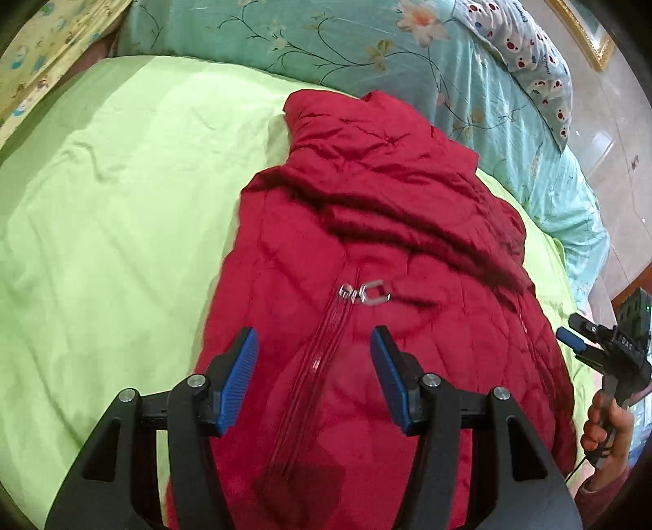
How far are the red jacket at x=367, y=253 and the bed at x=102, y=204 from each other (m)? 0.249
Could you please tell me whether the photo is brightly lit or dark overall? Brightly lit
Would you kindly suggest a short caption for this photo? Gripper above a red jacket
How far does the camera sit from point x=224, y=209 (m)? 0.222
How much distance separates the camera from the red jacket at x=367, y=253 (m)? 0.213
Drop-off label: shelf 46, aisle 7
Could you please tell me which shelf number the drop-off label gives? Shelf 46
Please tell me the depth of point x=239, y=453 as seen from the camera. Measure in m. 0.108
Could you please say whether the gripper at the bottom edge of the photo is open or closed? Open
